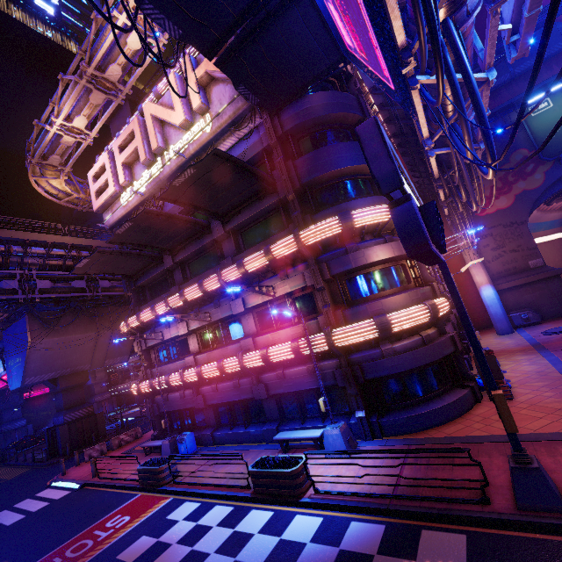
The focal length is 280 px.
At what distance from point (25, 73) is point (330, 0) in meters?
79.0

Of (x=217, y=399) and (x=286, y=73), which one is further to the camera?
(x=217, y=399)

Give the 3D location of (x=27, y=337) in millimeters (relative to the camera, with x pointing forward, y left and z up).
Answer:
(25375, 22877, -5115)

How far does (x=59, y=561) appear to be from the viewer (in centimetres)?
981

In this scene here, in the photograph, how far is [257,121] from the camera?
14.8 m

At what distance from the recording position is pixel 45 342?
86.7 ft

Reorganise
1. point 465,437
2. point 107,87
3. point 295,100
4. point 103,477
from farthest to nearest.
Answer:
point 107,87 → point 103,477 → point 295,100 → point 465,437

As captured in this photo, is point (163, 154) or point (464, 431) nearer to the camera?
point (464, 431)

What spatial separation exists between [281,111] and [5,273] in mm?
25874

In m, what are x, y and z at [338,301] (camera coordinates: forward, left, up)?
(13.02, -2.67, -0.96)

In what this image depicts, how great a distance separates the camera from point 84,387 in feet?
182

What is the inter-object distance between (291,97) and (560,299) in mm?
27789

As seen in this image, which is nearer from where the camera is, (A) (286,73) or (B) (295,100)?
(A) (286,73)

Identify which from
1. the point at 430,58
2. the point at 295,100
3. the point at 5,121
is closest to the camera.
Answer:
the point at 430,58

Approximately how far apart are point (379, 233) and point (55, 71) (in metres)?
81.7

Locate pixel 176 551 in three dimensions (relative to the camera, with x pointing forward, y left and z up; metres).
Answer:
(8.50, 3.15, -8.19)

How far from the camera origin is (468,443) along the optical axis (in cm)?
935

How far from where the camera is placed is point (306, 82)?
504 inches

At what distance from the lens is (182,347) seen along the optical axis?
64.3 ft

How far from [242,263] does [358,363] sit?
7340mm

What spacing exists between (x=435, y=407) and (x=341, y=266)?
6.84m

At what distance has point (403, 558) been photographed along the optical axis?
6.12 meters

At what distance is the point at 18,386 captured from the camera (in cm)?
2667
